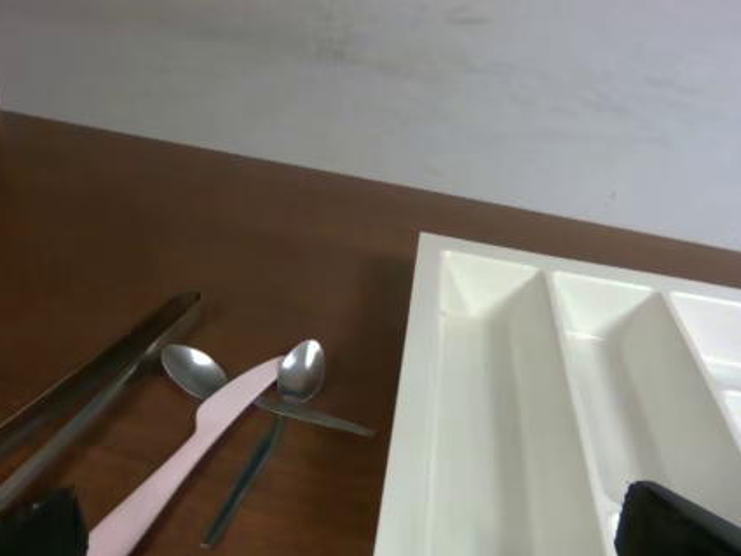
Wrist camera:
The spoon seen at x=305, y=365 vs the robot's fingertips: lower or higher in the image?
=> higher
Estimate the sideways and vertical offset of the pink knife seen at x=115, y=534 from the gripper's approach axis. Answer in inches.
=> 4.2 inches to the left / 4.9 inches down
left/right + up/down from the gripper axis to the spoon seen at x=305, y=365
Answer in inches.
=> 1.1 inches to the left / 3.9 inches down
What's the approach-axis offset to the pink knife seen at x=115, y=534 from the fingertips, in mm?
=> 111 millimeters
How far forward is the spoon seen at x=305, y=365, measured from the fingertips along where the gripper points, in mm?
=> 213 millimeters
